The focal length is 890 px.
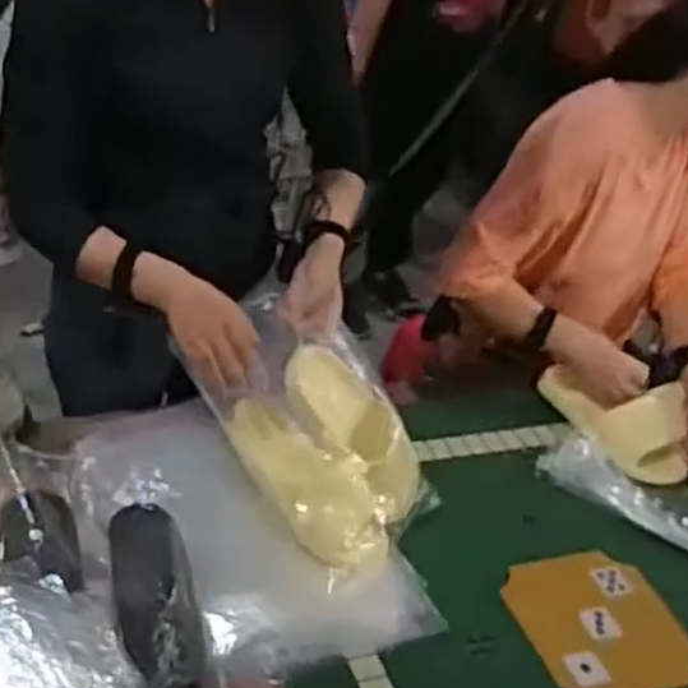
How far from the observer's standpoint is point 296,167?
1350 millimetres

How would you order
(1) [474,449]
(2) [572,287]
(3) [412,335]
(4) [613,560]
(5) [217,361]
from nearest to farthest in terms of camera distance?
(5) [217,361], (4) [613,560], (1) [474,449], (2) [572,287], (3) [412,335]

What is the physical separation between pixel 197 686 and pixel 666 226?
1175 mm

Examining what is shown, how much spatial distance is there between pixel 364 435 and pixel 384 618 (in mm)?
244

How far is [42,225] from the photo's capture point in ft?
3.910

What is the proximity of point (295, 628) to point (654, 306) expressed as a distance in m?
0.978

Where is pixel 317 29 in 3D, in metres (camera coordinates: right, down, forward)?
(-0.046, -0.394, 1.288)

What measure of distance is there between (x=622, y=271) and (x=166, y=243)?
2.743ft

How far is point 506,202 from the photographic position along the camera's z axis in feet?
5.051

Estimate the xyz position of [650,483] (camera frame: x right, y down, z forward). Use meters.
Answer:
(0.489, 0.238, 1.531)

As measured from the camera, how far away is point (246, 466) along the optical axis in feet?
3.741

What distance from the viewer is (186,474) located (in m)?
1.133

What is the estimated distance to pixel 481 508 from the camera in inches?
56.23

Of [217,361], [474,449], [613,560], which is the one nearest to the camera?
[217,361]

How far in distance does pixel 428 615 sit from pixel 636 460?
22.65 inches

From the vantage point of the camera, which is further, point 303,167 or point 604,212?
point 604,212

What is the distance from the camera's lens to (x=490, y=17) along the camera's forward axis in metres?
2.676

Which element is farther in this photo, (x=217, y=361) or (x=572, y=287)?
(x=572, y=287)

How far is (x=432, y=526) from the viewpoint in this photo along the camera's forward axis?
4.712ft

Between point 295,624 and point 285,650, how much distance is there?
4.4 centimetres

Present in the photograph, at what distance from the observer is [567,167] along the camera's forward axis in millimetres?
1533

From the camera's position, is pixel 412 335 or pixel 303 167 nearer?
pixel 303 167

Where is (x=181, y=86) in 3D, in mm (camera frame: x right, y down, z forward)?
(-207, -309, 1177)
